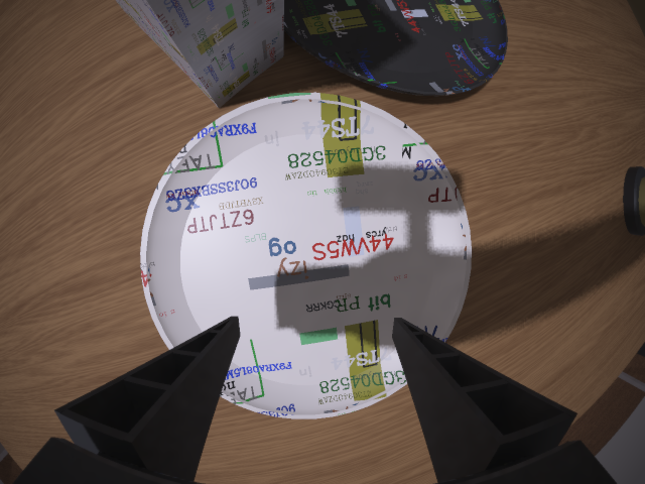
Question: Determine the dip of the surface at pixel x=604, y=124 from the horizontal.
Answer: ~0°

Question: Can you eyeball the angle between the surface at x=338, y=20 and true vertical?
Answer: ~90°

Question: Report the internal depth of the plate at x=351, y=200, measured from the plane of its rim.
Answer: ~11 millimeters

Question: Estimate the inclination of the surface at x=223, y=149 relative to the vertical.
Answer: ~62°

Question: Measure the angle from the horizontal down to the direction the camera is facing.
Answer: ~80°

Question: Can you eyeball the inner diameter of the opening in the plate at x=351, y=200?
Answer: ~194 millimeters

